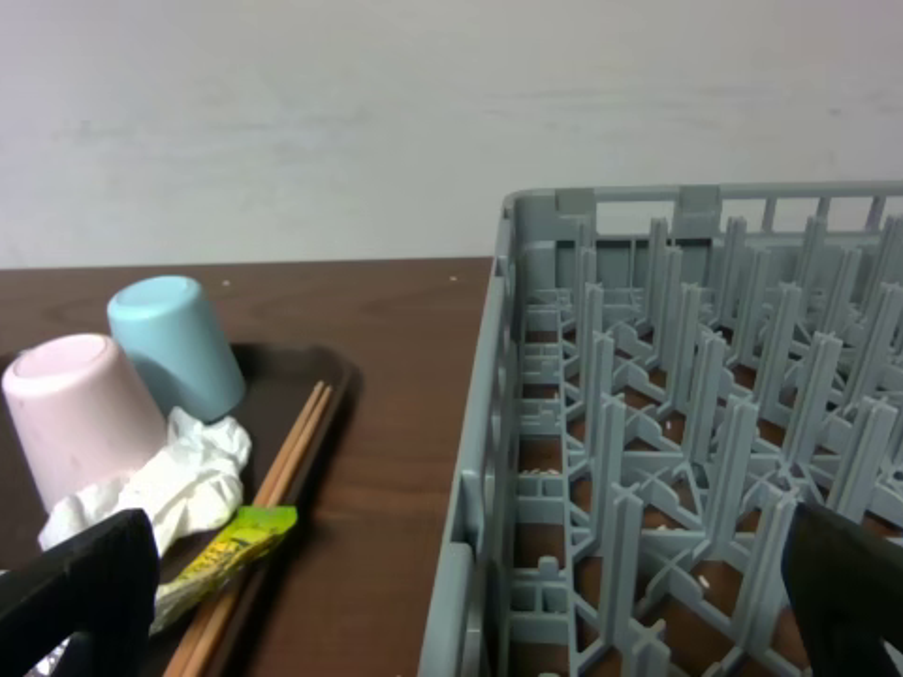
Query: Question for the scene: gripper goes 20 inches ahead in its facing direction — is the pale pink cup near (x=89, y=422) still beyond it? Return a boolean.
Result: False
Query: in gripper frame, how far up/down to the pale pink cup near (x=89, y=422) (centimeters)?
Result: Down by 9.8 centimeters.
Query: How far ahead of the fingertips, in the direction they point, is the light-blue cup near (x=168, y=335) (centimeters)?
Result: 26.4 centimeters.
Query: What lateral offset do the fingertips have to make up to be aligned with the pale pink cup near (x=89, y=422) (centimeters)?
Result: Left by 19.8 centimeters.
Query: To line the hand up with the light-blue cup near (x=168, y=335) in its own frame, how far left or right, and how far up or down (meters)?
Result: Left by 0.188 meters, down by 0.082 meters.
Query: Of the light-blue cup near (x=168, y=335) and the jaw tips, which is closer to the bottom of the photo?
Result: The jaw tips.
